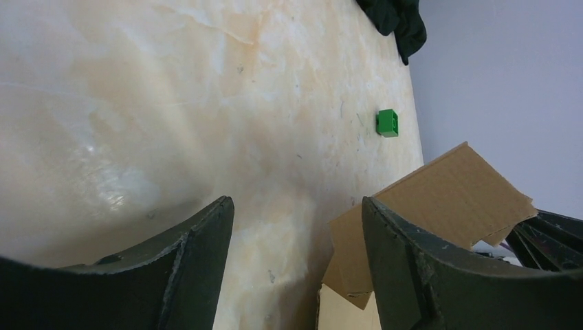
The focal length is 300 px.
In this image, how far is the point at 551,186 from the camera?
711mm

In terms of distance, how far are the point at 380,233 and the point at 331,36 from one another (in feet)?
0.80

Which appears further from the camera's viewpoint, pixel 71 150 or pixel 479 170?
pixel 479 170

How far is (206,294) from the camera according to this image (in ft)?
0.34

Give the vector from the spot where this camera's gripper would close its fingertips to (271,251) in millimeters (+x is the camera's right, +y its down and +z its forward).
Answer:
(-17, 38, 48)

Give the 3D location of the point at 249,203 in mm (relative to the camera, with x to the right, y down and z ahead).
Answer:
(-28, 24, 181)

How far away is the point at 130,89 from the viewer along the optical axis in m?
0.12

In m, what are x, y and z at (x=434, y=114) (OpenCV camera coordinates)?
(0.349, -0.128, 0.748)

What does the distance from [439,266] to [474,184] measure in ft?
0.44

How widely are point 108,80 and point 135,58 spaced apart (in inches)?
0.65

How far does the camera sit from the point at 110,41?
0.380 feet

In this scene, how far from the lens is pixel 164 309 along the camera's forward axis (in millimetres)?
72

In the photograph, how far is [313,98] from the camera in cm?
26.0

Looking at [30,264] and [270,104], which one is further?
[270,104]

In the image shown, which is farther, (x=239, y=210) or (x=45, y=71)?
(x=239, y=210)

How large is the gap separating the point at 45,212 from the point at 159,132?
0.05m

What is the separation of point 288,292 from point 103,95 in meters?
0.17

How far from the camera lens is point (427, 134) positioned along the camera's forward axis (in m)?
0.78

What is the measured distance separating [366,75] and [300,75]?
0.594 feet

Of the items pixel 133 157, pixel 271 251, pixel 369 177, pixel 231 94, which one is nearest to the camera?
pixel 133 157

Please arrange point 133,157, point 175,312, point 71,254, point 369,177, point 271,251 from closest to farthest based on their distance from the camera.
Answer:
point 175,312 → point 71,254 → point 133,157 → point 271,251 → point 369,177

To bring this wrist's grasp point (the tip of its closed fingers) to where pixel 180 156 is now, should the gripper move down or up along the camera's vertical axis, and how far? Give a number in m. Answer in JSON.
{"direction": "up", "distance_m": 0.023}

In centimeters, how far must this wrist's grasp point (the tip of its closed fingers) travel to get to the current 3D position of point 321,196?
11.6

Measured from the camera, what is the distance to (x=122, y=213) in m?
0.12

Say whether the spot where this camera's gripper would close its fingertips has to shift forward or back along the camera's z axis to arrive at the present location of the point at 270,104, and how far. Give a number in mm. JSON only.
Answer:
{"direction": "forward", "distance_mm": 55}

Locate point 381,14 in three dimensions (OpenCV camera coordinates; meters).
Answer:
(0.122, -0.215, 0.422)

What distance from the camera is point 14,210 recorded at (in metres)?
0.09
